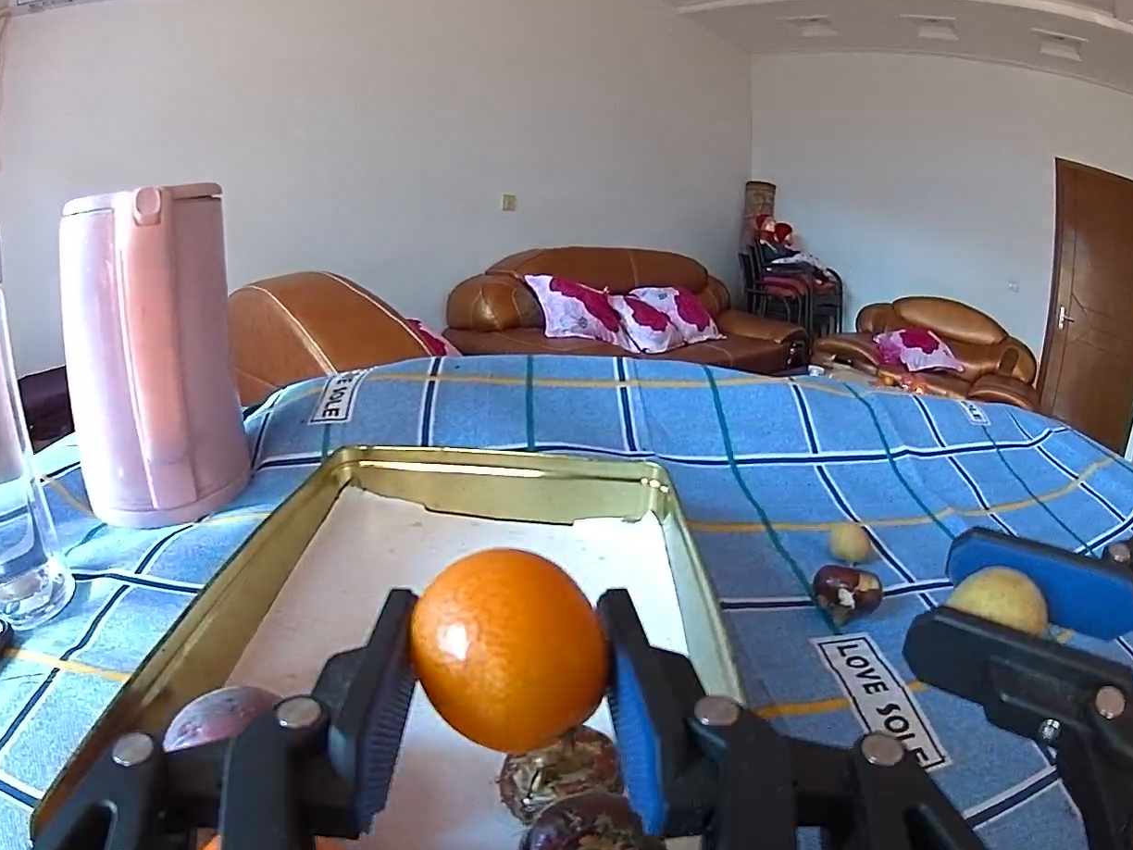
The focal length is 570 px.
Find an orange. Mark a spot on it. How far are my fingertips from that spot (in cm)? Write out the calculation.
Where the fingertips would meet: at (507, 609), depth: about 13.1 cm
Orange: at (505, 637), depth: about 9.3 cm
Forward = object depth - fingertip depth = 9.3 - 13.1 = -3.8 cm
Right of the fingertips: about 0.0 cm
Down from the fingertips: about -0.5 cm
Distance = sqrt(forward^2 + right^2 + down^2) = sqrt((-3.8)^2 + 0.0^2 + (-0.5)^2) = 3.8 cm
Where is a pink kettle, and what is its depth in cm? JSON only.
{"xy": [155, 407], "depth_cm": 27.0}
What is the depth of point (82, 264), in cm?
26.8
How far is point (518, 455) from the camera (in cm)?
33.2
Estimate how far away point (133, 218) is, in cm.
22.9
